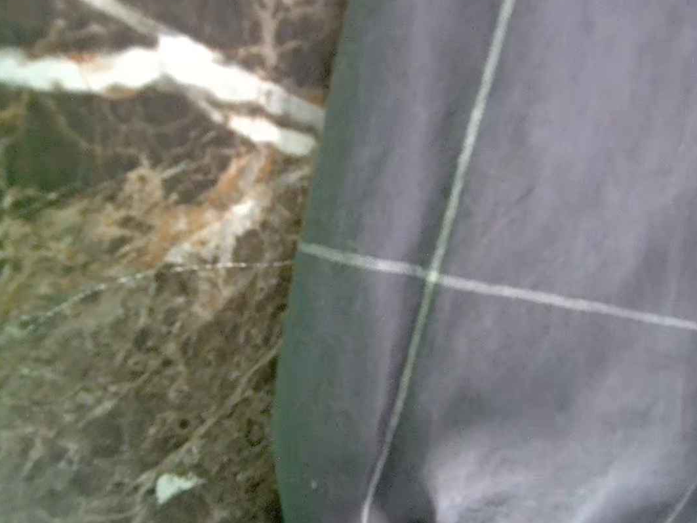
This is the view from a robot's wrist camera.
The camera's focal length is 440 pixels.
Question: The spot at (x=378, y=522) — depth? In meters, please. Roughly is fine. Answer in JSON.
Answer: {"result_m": 0.09}

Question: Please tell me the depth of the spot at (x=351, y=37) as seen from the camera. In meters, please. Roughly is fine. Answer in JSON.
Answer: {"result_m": 0.07}

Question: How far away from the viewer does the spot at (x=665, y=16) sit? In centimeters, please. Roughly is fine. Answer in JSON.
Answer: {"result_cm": 8}

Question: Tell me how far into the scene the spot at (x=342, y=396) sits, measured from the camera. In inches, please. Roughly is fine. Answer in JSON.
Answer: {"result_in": 3}

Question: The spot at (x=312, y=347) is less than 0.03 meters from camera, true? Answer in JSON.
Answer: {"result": false}

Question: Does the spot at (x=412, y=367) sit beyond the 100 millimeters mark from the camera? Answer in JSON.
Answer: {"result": false}

